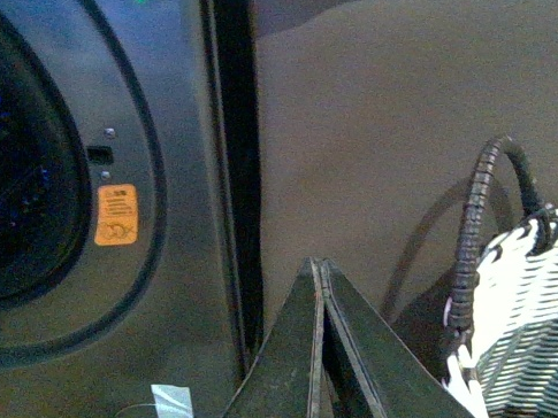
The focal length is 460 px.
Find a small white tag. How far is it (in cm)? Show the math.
Position in the image: (173, 401)
Endpoints: (154, 404), (191, 404)
Size in the image = 191 - 154 = 37 px
Real size ≈ 4.2 cm
Depth = focal length · real size / size in the image = 460 · 4.2 / 37 = 52.2 cm
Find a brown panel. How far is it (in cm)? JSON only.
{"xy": [383, 91], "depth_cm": 31.3}
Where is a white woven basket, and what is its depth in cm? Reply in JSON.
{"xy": [556, 323], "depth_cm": 39.9}
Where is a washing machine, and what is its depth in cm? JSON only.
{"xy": [163, 115], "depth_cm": 31.9}
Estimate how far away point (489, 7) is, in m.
0.280
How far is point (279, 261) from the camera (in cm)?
41.3
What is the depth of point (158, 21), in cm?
28.4
